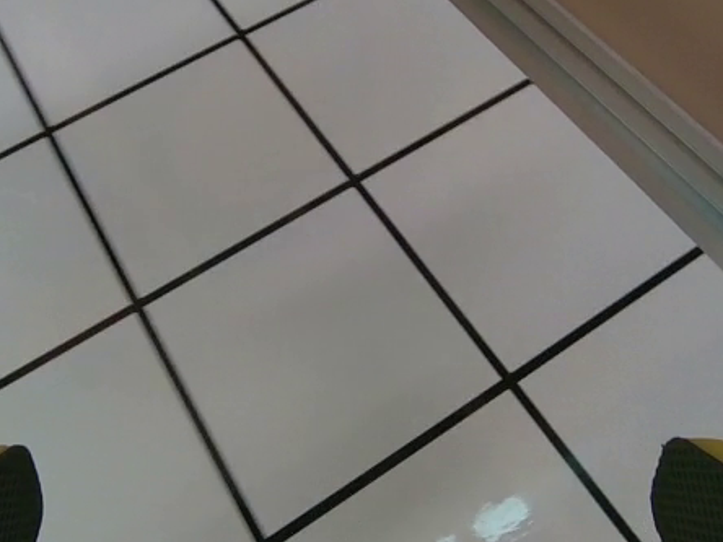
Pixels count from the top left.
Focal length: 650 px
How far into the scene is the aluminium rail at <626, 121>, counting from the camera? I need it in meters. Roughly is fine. 0.27 meters
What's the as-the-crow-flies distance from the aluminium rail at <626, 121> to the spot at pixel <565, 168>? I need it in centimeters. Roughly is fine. 4 centimeters
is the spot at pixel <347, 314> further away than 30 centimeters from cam nope
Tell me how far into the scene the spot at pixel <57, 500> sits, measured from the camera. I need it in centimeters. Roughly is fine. 22 centimeters
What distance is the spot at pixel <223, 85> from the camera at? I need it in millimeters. 291 millimeters
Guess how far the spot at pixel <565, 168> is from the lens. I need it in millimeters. 268 millimeters
